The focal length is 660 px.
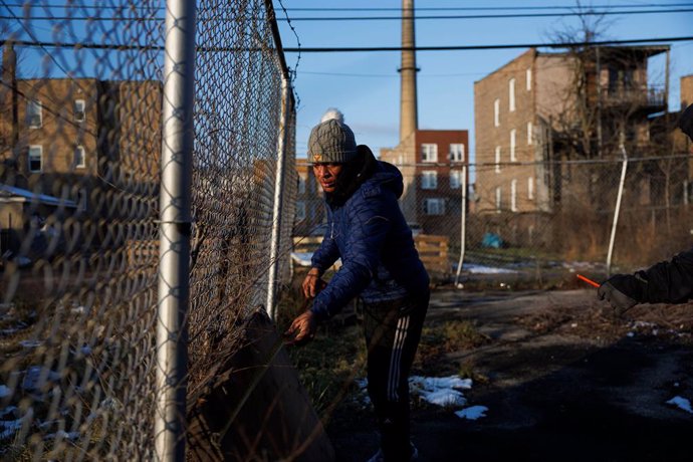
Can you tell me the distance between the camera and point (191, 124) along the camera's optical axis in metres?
1.79

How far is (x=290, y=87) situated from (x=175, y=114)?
4317 mm

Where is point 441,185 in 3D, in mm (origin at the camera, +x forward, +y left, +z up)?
(26562, -3805, 1832)

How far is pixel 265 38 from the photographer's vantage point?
14.1 ft

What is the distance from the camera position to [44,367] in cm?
147

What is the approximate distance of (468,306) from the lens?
9945mm

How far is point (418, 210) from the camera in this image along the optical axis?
24.3 m

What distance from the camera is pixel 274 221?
5359 millimetres

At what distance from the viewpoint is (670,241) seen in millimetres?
14672

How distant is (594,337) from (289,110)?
4172 millimetres

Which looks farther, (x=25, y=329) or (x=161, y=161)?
(x=25, y=329)

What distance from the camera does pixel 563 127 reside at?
107 feet

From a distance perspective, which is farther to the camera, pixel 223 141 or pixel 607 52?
pixel 607 52

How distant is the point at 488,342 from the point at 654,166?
2076cm

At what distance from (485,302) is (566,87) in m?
26.2

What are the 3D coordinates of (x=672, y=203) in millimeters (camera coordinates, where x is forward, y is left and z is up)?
(21516, -10584, 897)

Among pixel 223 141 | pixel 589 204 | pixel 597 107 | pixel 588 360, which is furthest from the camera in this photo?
pixel 597 107

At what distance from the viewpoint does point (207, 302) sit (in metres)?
2.61

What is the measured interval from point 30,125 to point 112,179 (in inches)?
15.8

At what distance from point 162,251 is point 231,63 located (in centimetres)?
140

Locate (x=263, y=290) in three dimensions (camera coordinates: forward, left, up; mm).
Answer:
(4953, 619, -447)

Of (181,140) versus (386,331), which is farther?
(386,331)

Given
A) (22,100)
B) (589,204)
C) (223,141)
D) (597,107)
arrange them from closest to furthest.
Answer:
(22,100)
(223,141)
(589,204)
(597,107)
